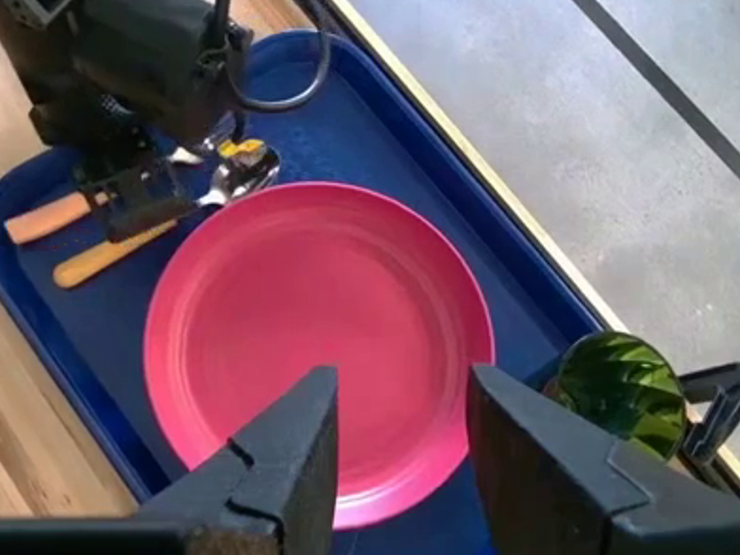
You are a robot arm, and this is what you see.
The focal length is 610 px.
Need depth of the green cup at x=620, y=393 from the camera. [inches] 17.1
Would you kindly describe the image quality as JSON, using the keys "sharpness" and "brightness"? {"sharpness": "slightly soft", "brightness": "well lit"}
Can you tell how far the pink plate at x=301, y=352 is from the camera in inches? 18.1
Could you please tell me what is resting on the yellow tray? The tray is actually blue; it holds a plate and cutlery.
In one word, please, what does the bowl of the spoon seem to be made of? Metal
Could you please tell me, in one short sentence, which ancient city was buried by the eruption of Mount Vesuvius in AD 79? Pompeii was buried by that eruption.
